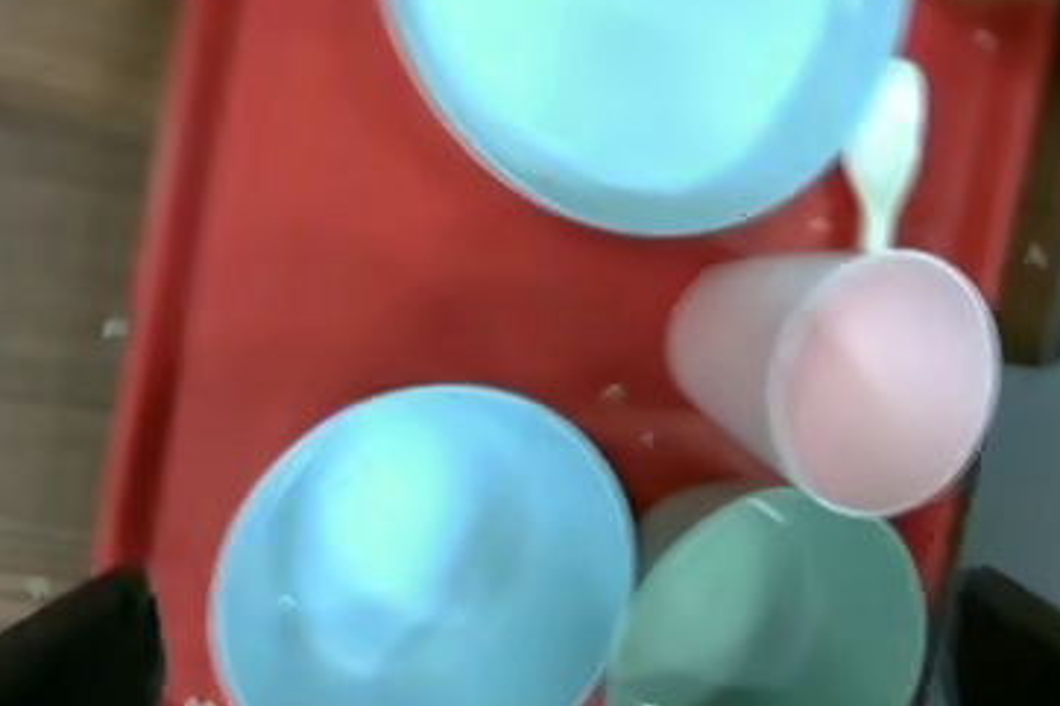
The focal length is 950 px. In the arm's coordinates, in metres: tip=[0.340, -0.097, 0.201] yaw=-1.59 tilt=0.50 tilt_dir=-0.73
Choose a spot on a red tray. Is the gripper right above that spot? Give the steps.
Red tray: at (355, 273)
Going straight down, the gripper lands at: (325, 331)
Gap right in the image ≈ 0.010 m
Gap up in the image ≈ 0.017 m
Image right, in the arm's axes = (cos(yaw), sin(yaw)) = (cos(-1.59), sin(-1.59)) = (-0.019, -1.000)
Image up, in the arm's axes = (-sin(yaw), cos(yaw)) = (1.000, -0.019)
Move = gap right × image right + gap up × image up = 0.010 × (-0.019, -1.000) + 0.017 × (1.000, -0.019) = (0.017, -0.010) m
Target = tip + move = (0.340, -0.097) + (0.017, -0.010) = (0.357, -0.107) m
Length of the move = √(0.017² + (-0.010)²) = 0.01972 m
Lined up (within 0.02 m)? 0.01972 < 0.02, so yes
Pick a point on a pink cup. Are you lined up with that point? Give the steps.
Pink cup: at (835, 347)
Going straight down, the gripper lands at: (325, 331)
Gap right in the image ≈ 0.161 m
Gap up in the image ≈ -0.006 m
Image right, in the arm's axes = (cos(yaw), sin(yaw)) = (cos(-1.59), sin(-1.59)) = (-0.019, -1.000)
Image up, in the arm's axes = (-sin(yaw), cos(yaw)) = (1.000, -0.019)
Move = gap right × image right + gap up × image up = 0.161 × (-0.019, -1.000) + (-0.006) × (1.000, -0.019) = (-0.009, -0.161) m
Target = tip + move = (0.340, -0.097) + (-0.009, -0.161) = (0.331, -0.258) m
Length of the move = √((-0.009)² + (-0.161)²) = 0.161 m
Lined up (within 0.02 m)? 0.161 ≥ 0.02, so no
